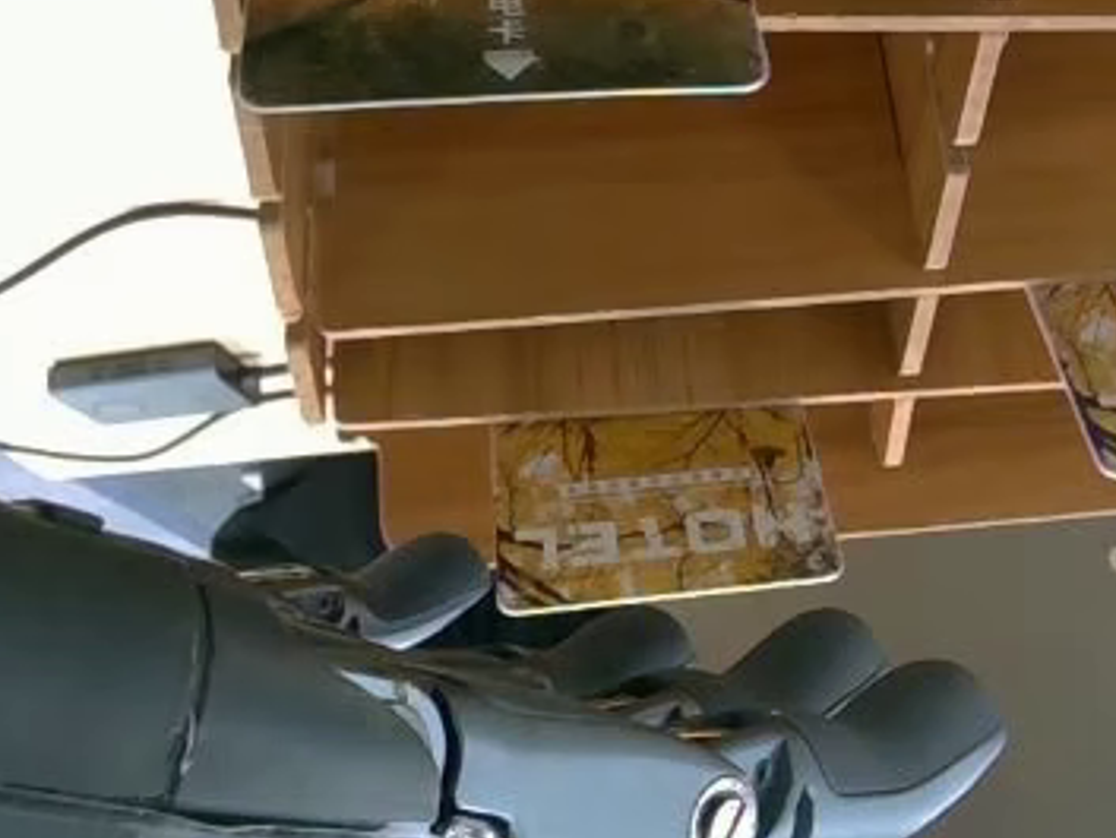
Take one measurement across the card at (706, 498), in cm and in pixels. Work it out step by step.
Real size ~ 5.2 cm
Edges: (499, 522), (822, 485)
Size in the image = sqrt((822 - 499)**2 + (522 - 485)**2) = 325 px
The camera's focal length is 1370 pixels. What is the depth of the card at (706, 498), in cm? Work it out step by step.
Distance from the camera = focal length * real size / size in the image = 1370 * 5.2 / 325 = 21.9 cm
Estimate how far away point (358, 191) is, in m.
0.217
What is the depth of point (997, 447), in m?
0.254
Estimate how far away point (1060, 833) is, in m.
0.358
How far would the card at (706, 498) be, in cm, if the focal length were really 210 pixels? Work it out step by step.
Distance from the camera = focal length * real size / size in the image = 210 * 5.2 / 325 = 3.4 cm
